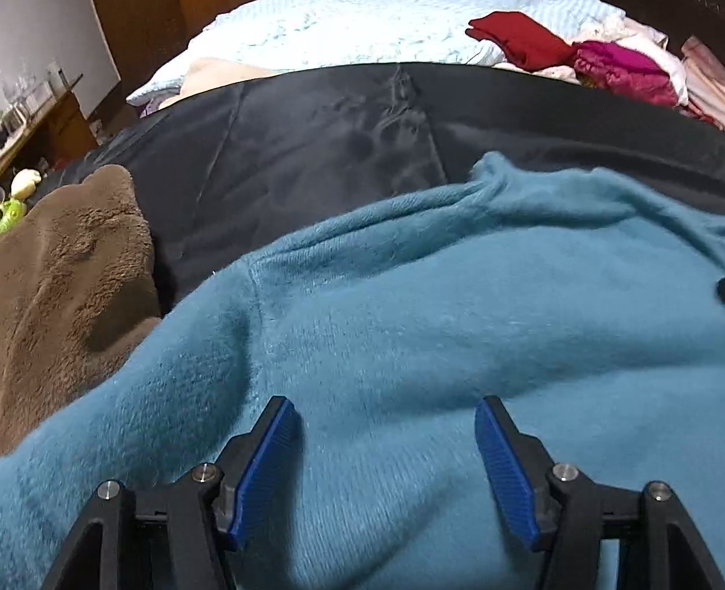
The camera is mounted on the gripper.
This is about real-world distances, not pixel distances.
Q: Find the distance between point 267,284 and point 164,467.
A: About 8.0 cm.
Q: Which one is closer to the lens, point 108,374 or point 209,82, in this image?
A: The nearer one is point 108,374.
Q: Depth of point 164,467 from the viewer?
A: Roughly 8.8 cm from the viewpoint.
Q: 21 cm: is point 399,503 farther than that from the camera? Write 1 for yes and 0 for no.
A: 0
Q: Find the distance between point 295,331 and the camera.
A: 12.9 cm from the camera.
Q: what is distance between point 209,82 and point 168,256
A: It's about 52.3 cm.
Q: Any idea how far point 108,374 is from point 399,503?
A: About 12.5 cm apart.
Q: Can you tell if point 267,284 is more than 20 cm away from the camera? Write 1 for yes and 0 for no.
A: 0
